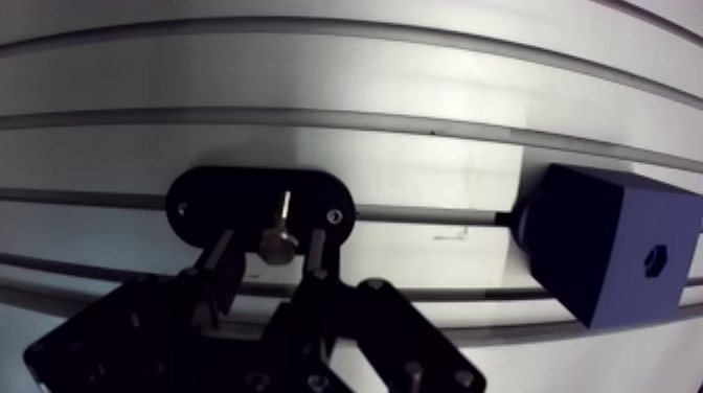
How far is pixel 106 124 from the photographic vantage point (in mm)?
200

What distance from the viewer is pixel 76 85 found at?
192 millimetres

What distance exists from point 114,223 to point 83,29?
0.121 meters

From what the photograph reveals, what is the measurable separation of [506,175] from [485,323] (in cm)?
9.9

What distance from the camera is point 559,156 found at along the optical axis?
219mm

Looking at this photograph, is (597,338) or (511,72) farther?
(597,338)

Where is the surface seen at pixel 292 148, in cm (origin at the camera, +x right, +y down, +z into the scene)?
(-2.9, -3.1, 21.1)

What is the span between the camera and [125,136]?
0.664 feet

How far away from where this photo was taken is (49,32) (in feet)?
0.594

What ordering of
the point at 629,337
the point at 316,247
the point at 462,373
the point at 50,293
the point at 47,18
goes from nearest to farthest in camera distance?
the point at 462,373
the point at 316,247
the point at 47,18
the point at 50,293
the point at 629,337

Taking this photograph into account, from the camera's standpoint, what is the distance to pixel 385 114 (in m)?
0.211

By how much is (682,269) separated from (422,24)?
0.666 ft

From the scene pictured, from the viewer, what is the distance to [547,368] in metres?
0.248

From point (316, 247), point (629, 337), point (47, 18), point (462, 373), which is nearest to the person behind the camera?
point (462, 373)

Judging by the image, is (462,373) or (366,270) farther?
(366,270)

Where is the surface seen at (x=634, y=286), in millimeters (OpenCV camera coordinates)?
(149, 41, 166)

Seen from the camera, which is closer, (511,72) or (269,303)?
(511,72)

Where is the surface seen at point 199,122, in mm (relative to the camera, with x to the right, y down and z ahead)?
(-81, -46, 205)

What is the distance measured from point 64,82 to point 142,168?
0.079 m

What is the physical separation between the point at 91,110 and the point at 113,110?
0.014 metres

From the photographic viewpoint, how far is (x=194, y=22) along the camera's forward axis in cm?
19.4

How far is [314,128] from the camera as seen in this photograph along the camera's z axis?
0.209 metres
